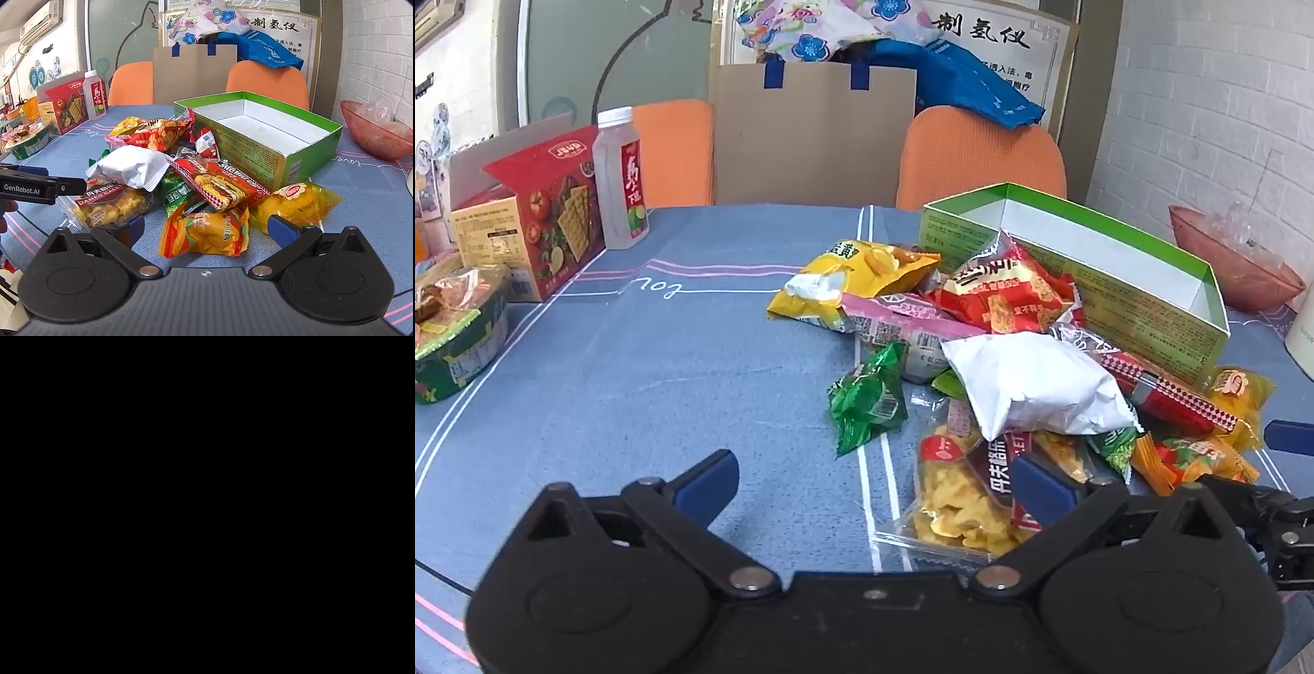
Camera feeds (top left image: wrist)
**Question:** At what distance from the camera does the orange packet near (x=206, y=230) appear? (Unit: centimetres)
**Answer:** 15.4 cm.

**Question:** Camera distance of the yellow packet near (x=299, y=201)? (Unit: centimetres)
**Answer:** 17.6 cm.

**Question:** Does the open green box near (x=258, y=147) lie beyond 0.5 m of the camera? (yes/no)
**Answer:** No.

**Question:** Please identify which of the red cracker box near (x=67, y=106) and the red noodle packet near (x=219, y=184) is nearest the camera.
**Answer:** The red noodle packet.

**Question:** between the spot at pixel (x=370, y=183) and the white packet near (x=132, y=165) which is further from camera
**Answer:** The spot at pixel (x=370, y=183).

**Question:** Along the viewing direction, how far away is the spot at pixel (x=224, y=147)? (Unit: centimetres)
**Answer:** 27.6 cm.

